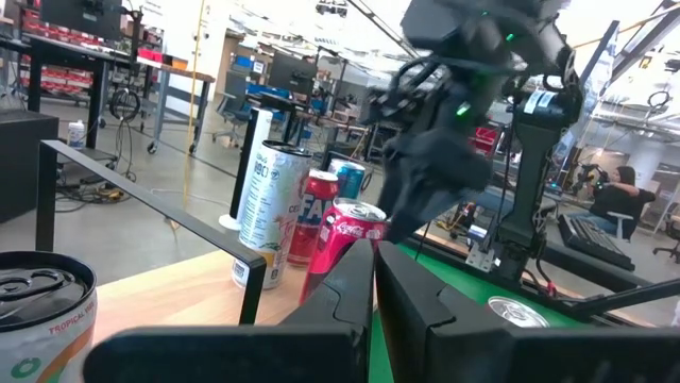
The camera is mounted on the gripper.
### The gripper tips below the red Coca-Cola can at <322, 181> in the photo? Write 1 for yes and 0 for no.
1

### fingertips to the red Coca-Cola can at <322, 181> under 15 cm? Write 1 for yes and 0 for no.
0

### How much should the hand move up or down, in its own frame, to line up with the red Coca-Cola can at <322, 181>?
7.3 cm down

